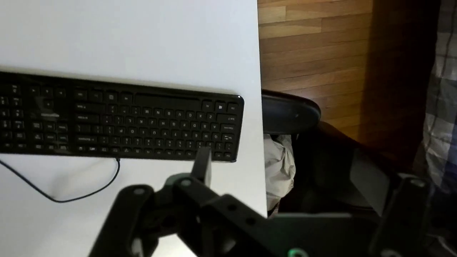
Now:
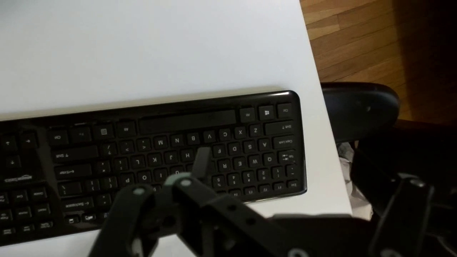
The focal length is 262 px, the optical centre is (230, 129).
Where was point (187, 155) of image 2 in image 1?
[163, 123]
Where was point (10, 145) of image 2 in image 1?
[48, 93]
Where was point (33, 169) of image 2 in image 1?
[61, 111]
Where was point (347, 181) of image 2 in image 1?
[276, 160]
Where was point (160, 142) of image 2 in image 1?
[146, 111]
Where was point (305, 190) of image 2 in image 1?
[235, 160]
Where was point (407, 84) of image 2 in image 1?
[363, 92]
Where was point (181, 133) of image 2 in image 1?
[162, 108]
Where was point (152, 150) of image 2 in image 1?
[140, 115]
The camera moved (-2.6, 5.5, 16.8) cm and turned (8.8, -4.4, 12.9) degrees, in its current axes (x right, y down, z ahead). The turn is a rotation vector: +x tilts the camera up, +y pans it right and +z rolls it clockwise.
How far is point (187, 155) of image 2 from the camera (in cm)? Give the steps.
Match in image 1: (163, 123)
Lens distortion: small
Without the rotation = (163, 123) rotated by (-8.8, 4.4, -12.9) degrees = (188, 176)
Parallax in y = 176 - 155 = 21 px
Pixels from centre = 176 - 129 = 47 px
Depth = (focal length * move down - pixels from centre * move ahead) / parallax = (262 * 5.5 - 47 * 16.8) / 21 = (1441 - 789.6) / 21 = 651.4 / 21 = 31.0 cm
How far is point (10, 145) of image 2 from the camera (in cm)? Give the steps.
Match in image 1: (48, 93)
Lens distortion: small
Without the rotation = (48, 93) rotated by (-8.8, 4.4, -12.9) degrees = (77, 171)
Parallax in x = 77 - 10 = 67 px
Pixels from centre = 77 - 230 = -153 px
Depth = (focal length * move right - pixels from centre * move ahead) / parallax = (262 * (-2.6) - (-153) * 16.8) / 67 = (-681.2 - (-2570.4)) / 67 = 1889.2 / 67 = 28.2 cm
